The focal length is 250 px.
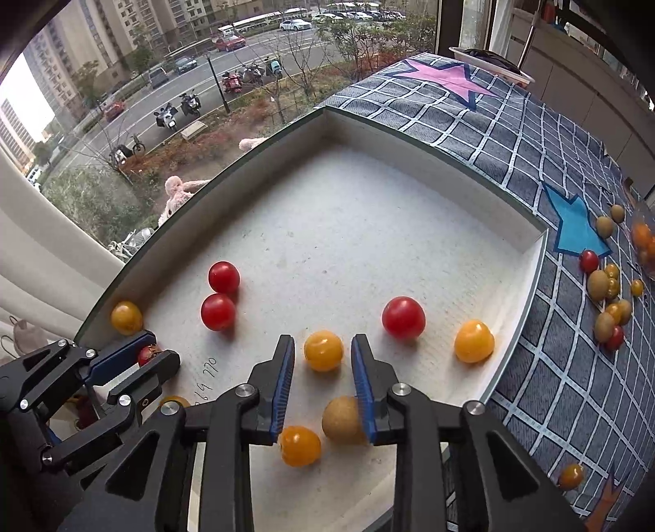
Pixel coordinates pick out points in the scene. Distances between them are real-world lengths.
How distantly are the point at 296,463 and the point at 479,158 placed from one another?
28.2cm

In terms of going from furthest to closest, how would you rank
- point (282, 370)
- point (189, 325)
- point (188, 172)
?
point (188, 172)
point (189, 325)
point (282, 370)

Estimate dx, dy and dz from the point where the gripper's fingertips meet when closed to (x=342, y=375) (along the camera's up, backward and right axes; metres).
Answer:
(-0.015, -0.001, 0.011)

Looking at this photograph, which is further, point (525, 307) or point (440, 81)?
point (440, 81)

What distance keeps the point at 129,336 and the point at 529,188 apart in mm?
362

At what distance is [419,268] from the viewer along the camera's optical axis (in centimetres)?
15.2

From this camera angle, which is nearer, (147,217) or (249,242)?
(249,242)

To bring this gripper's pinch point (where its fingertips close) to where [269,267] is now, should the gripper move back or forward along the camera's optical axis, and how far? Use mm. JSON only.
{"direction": "forward", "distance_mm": 32}

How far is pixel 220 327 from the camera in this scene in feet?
0.442

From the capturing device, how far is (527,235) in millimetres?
136

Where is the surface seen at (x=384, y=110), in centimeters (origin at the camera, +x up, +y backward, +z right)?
(19.6, -23.8, 7.3)

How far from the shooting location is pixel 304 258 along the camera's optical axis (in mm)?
161

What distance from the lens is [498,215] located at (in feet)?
0.487

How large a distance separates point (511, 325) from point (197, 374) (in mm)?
187

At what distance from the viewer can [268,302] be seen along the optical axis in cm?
15.1

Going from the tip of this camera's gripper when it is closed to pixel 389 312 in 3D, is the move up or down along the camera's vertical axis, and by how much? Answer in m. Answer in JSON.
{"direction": "up", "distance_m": 0.020}

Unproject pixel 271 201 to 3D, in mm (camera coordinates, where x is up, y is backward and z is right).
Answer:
(61, -186, -39)

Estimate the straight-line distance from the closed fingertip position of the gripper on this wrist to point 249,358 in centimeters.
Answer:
4.4

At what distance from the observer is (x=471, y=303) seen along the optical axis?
14.0 cm

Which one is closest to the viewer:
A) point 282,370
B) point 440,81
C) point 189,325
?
point 282,370

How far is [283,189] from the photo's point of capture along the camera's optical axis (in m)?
0.191

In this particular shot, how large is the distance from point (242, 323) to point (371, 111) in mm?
259

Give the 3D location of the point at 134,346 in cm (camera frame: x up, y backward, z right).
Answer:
(-4.2, -12.3, -11.8)

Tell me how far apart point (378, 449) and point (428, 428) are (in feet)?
0.231

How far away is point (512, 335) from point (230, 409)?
13.4 cm

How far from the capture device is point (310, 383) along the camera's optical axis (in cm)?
12.9

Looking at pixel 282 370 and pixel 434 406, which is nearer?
pixel 434 406
